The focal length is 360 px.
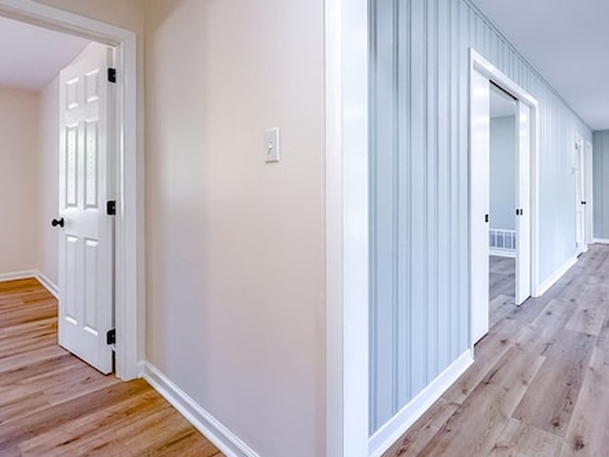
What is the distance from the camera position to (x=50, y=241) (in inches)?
179

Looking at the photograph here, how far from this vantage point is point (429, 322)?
1968 mm

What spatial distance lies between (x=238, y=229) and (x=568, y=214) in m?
5.68

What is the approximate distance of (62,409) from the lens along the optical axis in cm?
205

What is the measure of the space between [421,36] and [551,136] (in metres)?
3.59

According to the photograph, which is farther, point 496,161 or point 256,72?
point 496,161

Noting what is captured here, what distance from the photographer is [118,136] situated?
7.11 ft

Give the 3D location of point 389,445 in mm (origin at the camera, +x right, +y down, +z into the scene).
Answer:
(393, 963, 1723)

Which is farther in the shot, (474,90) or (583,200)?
(583,200)

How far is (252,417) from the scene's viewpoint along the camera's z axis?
1565mm

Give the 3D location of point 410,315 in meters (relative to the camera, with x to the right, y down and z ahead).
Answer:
(0.53, 0.42, 1.81)

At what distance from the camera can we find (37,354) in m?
2.72

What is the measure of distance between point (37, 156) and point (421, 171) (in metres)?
5.16

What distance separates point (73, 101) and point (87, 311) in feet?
4.80

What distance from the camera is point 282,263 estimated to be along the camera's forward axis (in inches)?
53.6

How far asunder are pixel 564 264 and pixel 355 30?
540 cm

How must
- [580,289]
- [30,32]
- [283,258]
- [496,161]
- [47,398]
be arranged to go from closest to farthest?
[283,258] < [47,398] < [30,32] < [580,289] < [496,161]

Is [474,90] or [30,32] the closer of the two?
[474,90]

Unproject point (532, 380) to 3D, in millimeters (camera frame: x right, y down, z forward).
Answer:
(1382, 898, 2211)

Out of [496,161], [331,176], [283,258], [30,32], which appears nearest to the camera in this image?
[331,176]

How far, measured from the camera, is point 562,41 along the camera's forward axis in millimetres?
2879

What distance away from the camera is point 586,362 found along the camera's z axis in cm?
242

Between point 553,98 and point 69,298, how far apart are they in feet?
18.4
